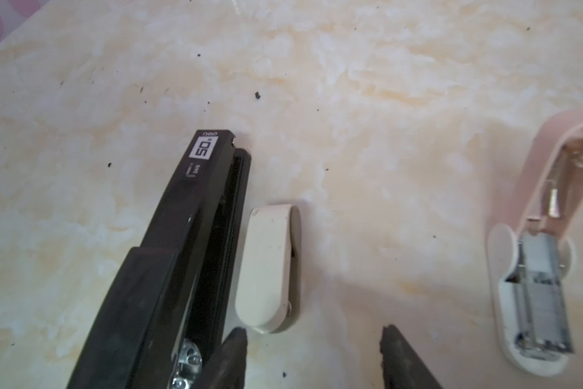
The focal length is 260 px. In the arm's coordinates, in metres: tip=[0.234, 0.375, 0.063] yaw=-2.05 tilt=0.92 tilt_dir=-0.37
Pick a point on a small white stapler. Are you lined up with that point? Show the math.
Small white stapler: pixel (266, 269)
Spot straight below the gripper: (324, 335)
Error right in the picture ≈ -0.025 m
Error up in the picture ≈ 0.028 m
Picture right, in the arm's axes = (cos(yaw), sin(yaw)) = (cos(-2.05), sin(-2.05)) = (-0.461, -0.887)
Picture up, in the arm's axes = (-sin(yaw), cos(yaw)) = (0.887, -0.461)
Move = error right × picture right + error up × picture up = -0.025 × (-0.461, -0.887) + 0.028 × (0.887, -0.461) = (0.036, 0.009) m
Target = tip + move = (0.234, 0.375) + (0.036, 0.009) = (0.270, 0.384) m
Distance to move = √(0.036² + 0.009²) = 0.037 m
Lined up (within 0.02 m)? 0.037 ≥ 0.02, so no
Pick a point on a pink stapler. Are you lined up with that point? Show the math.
Pink stapler: pixel (536, 240)
Spot straight below the gripper: (324, 335)
Error right in the picture ≈ 0.108 m
Error up in the picture ≈ 0.039 m
Picture right, in the arm's axes = (cos(yaw), sin(yaw)) = (cos(-2.05), sin(-2.05)) = (-0.461, -0.887)
Picture up, in the arm's axes = (-sin(yaw), cos(yaw)) = (0.887, -0.461)
Move = error right × picture right + error up × picture up = 0.108 × (-0.461, -0.887) + 0.039 × (0.887, -0.461) = (-0.015, -0.114) m
Target = tip + move = (0.234, 0.375) + (-0.015, -0.114) = (0.219, 0.261) m
Distance to move = √((-0.015)² + (-0.114)²) = 0.115 m
Lined up (within 0.02 m)? 0.115 ≥ 0.02, so no
